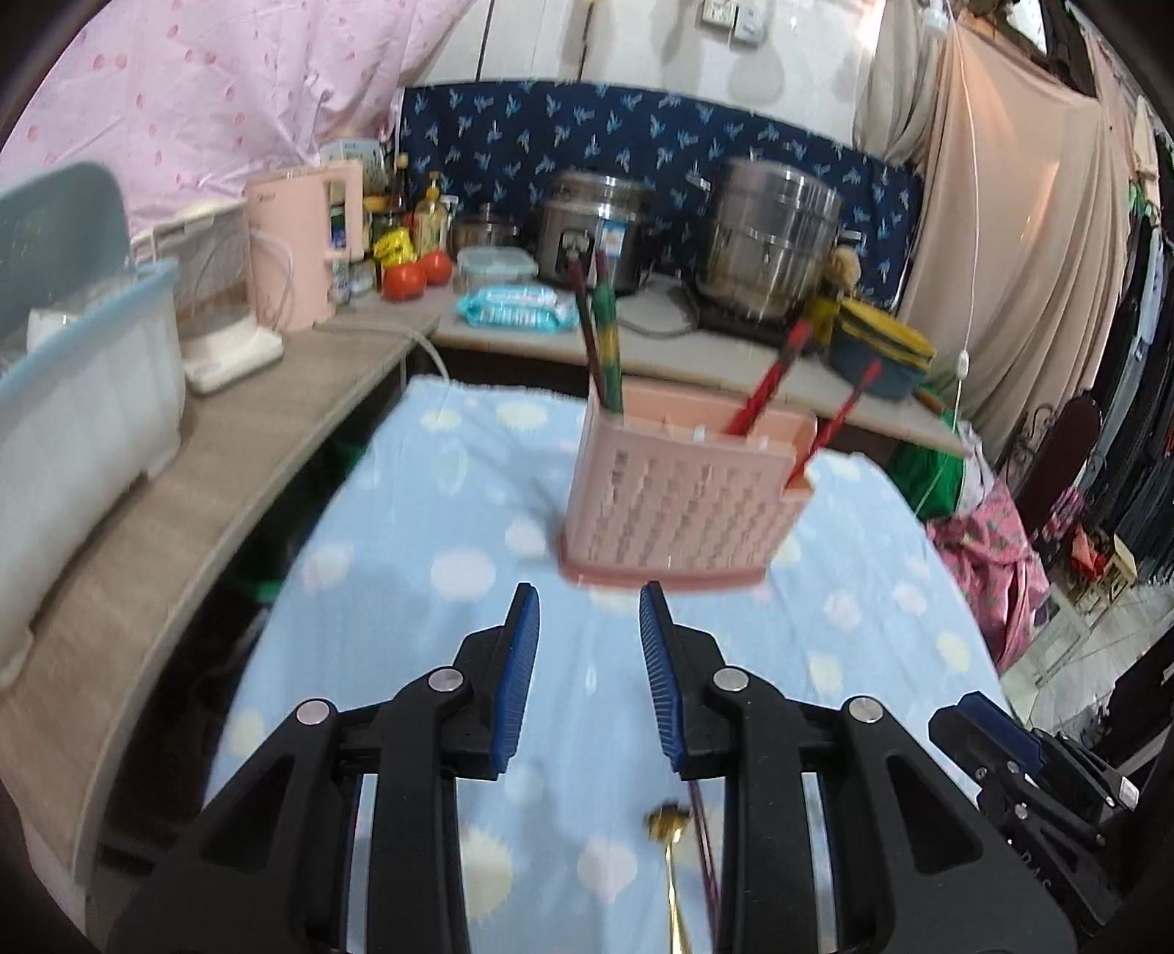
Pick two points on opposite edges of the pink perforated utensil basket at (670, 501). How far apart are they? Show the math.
Physical size ≈ 15.7 cm
Opposite edges: (673, 588), (709, 392)
Size in pixels = √((709 − 673)² + (588 − 392)²) = 199 px
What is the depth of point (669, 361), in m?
0.687
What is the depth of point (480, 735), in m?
0.067
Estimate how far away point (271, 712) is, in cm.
20.8
